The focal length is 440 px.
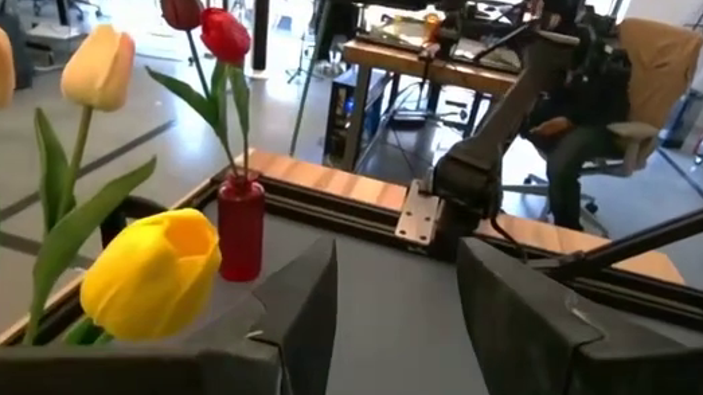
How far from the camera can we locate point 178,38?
437.7cm

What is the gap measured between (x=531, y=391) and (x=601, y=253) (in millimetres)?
574

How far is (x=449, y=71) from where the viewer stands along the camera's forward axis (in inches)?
68.37

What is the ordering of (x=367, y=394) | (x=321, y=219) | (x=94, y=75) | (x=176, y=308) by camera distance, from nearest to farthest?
(x=176, y=308) → (x=94, y=75) → (x=367, y=394) → (x=321, y=219)

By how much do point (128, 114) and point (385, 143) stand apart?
5.605 feet

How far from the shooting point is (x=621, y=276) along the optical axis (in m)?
0.615

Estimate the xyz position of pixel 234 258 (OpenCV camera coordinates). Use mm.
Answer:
(-135, 70, 507)

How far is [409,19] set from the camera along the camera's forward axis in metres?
2.246

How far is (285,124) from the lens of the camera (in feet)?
10.306

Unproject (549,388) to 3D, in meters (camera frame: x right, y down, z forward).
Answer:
(0.029, 0.028, 0.065)

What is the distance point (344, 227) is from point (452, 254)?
0.520 feet

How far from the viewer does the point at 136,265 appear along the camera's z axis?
0.109 meters

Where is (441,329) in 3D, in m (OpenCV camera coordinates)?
(0.104, 0.152, 0.503)

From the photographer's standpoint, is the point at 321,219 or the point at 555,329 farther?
the point at 321,219

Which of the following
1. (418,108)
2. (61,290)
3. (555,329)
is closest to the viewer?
(555,329)

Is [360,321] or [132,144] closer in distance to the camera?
[360,321]

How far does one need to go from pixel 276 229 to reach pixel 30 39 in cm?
393.2

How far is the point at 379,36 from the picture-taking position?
77.09 inches

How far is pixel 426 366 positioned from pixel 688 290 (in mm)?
426

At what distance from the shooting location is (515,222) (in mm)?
737

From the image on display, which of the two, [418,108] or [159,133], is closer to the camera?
[159,133]

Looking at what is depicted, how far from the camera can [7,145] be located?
91.31 inches

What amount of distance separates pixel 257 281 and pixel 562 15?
1.733 ft
